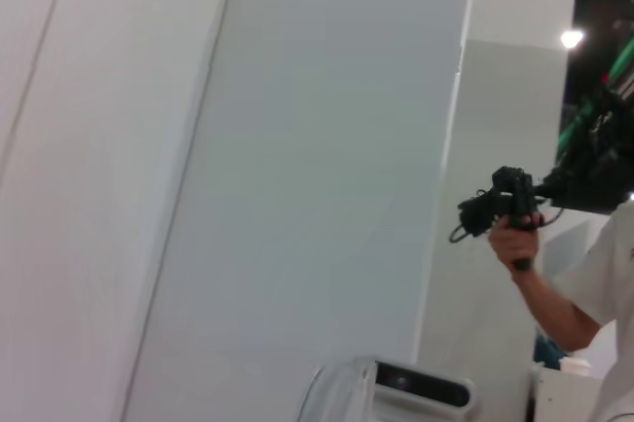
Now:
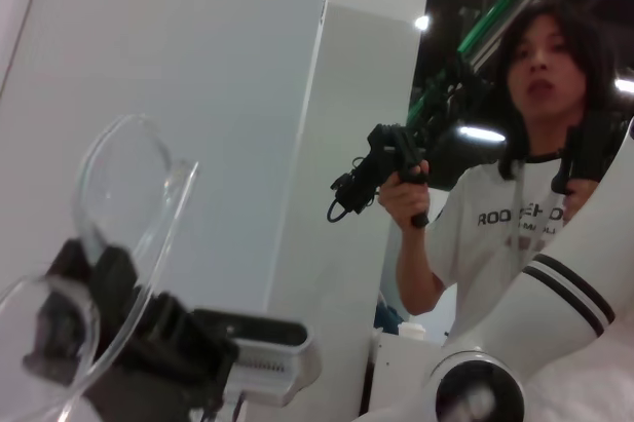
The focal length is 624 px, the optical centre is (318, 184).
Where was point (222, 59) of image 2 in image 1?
[366, 117]
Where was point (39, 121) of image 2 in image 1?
[218, 182]
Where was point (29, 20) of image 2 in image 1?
[207, 98]
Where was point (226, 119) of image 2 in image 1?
[372, 171]
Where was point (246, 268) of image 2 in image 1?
[396, 306]
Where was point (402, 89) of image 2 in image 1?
[549, 118]
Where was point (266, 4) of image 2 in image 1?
[404, 64]
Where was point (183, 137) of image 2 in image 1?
[335, 189]
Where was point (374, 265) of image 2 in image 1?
hidden
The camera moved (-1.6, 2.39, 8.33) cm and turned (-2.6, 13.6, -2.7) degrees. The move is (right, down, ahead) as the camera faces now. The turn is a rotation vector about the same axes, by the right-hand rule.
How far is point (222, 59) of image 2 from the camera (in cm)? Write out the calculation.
Same point in image 1: (366, 117)
Lens distortion: small
Without the rotation = (366, 117) rotated by (2.6, -13.6, 2.7) degrees = (221, 86)
Parallax in y = 86 - 59 = 27 px
Pixels from centre = 86 - 184 = -98 px
Depth = (focal length × move down - pixels from centre × move ahead) / parallax = (624 × 2.39 - (-98) × 8.33) / 27 = (1491.36 - (-816.34)) / 27 = 2307.7 / 27 = 85.5 cm
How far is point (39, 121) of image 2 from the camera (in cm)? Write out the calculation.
Same point in image 1: (218, 182)
Lens distortion: small
Without the rotation = (218, 182) rotated by (2.6, -13.6, 2.7) degrees = (58, 144)
Parallax in y = 144 - 121 = 23 px
Pixels from centre = 144 - 184 = -40 px
Depth = (focal length × move down - pixels from centre × move ahead) / parallax = (624 × 2.39 - (-40) × 8.33) / 23 = (1491.36 - (-333.2)) / 23 = 1824.56 / 23 = 79.3 cm
